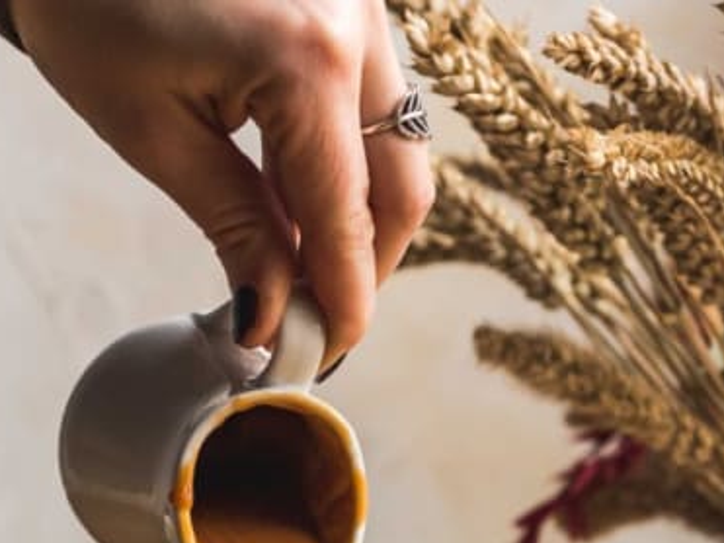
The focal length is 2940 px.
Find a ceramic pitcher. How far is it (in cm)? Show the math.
Location: (176, 420)
Endpoints: (59, 459), (336, 413)
Size in the image = sqrt((336 - 59)**2 + (459 - 413)**2) = 281 px
Actual size ~ 7.3 cm
Distance = focal length * actual size / size in the image = 2940 * 7.3 / 281 = 76.4 cm
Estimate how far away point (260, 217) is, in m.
0.749
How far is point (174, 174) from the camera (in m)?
0.748
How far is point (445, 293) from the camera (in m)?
1.326
